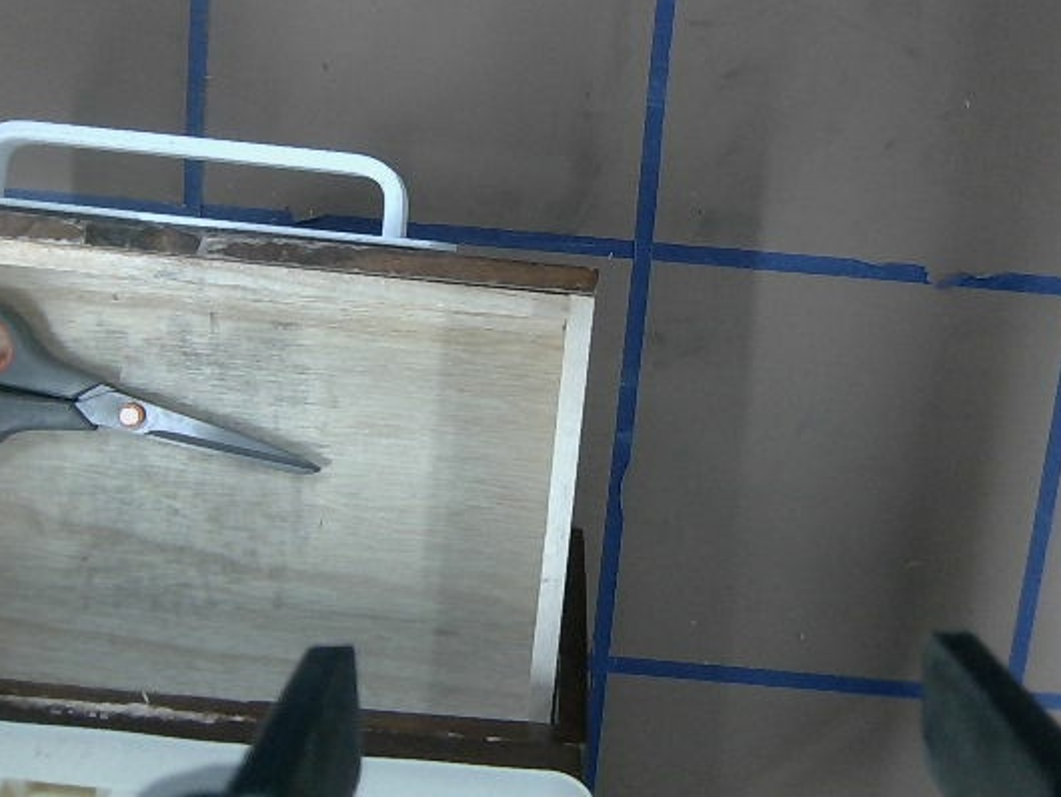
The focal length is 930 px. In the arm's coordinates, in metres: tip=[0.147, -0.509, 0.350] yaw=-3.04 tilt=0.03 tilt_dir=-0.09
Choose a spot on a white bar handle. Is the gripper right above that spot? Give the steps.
White bar handle: pixel (3, 141)
Where the gripper would land: (605, 366)
Offset right in the image ≈ -0.232 m
Offset up in the image ≈ 0.111 m
Image right, in the arm's axes = (cos(yaw), sin(yaw)) = (cos(-3.04), sin(-3.04)) = (-0.995, -0.101)
Image up, in the arm's axes = (-sin(yaw), cos(yaw)) = (0.101, -0.995)
Move = offset right × image right + offset up × image up = -0.232 × (-0.995, -0.101) + 0.111 × (0.101, -0.995) = (0.242, -0.087) m
Goal = tip + move = (0.147, -0.509) + (0.242, -0.087) = (0.389, -0.596) m
Length of the move = √(0.242² + (-0.087)²) = 0.257 m
Lined up (within 0.02 m)? 0.257 ≥ 0.02, so no
